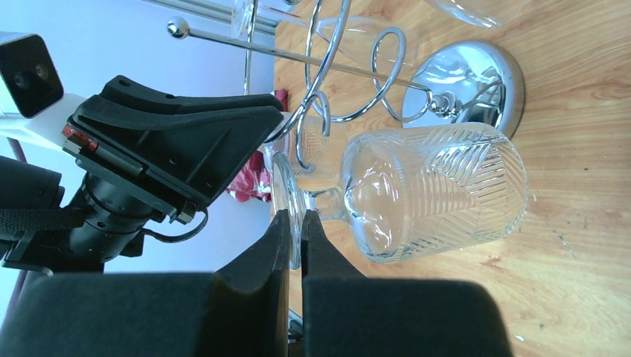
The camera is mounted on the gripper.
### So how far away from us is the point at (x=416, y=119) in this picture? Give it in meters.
0.401

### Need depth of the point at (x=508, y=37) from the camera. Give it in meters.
0.322

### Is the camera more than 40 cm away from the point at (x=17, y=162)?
No

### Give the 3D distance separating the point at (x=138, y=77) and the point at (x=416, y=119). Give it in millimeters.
656

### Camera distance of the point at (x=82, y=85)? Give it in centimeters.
68.8

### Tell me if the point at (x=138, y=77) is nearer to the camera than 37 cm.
No

